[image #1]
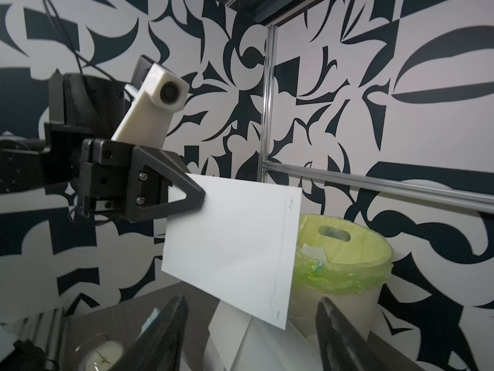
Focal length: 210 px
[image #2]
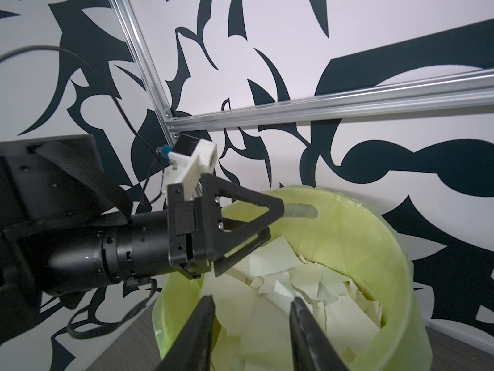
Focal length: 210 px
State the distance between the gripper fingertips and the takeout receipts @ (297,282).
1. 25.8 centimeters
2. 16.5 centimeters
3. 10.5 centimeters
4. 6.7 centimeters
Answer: 1. 25.8 centimeters
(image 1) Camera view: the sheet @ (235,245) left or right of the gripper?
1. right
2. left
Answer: 2. left
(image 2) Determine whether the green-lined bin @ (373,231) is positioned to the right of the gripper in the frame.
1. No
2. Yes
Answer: 2. Yes
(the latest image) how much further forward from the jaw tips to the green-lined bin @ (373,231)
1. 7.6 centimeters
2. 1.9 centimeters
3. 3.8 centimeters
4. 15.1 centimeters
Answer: 4. 15.1 centimeters
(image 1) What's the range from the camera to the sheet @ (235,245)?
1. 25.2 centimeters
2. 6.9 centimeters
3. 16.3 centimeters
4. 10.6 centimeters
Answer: 3. 16.3 centimeters
